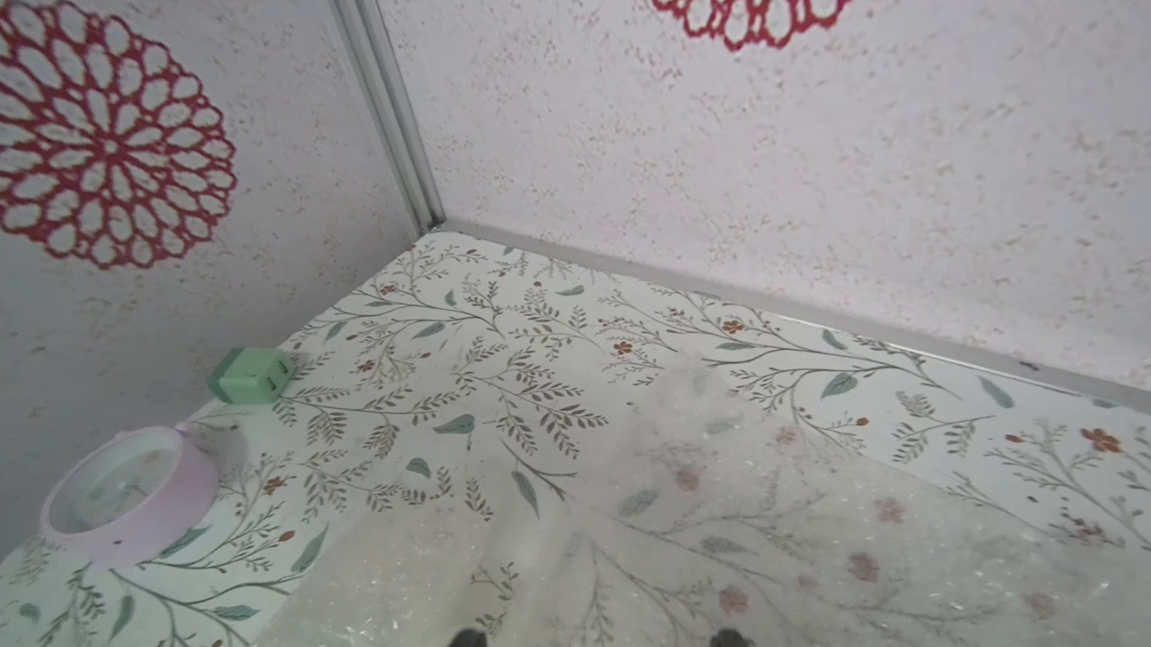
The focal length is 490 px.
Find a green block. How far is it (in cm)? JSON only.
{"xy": [253, 372], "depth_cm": 38.9}
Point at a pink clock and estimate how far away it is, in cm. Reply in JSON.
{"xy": [128, 494], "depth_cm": 32.3}
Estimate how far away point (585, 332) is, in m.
0.420
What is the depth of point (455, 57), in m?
0.469
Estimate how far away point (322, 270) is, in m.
0.538
